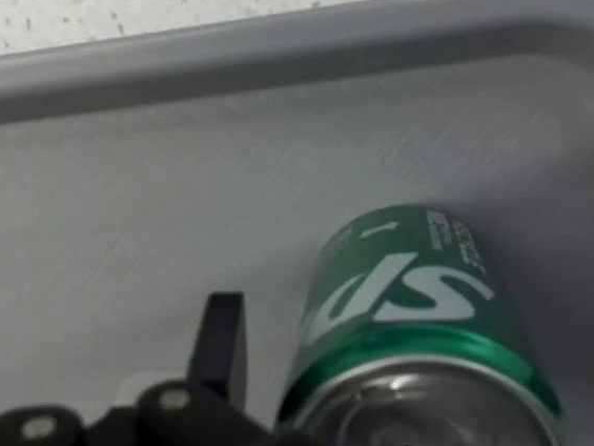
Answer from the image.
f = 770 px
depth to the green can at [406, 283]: 0.163 meters
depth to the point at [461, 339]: 0.140 meters
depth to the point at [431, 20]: 0.207 meters
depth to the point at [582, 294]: 0.229 meters
